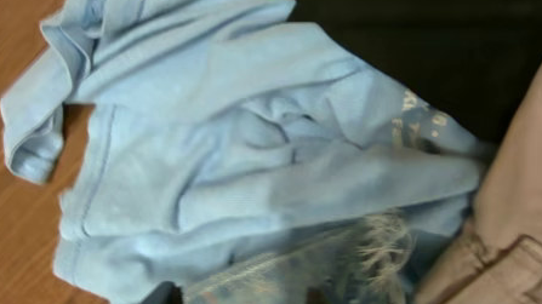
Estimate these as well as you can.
- distance from camera to pixel (541, 109): 13 centimetres
- viewer distance to pixel (306, 15): 16 centimetres
- depth at pixel (494, 115): 14 centimetres
- pixel (113, 288) depth (from camera): 20 centimetres
- pixel (541, 109) / pixel (285, 179) distance: 9 centimetres
- farther from viewpoint pixel (285, 179) vs pixel (164, 78): pixel (164, 78)
- distance pixel (164, 78) to pixel (291, 148): 7 centimetres
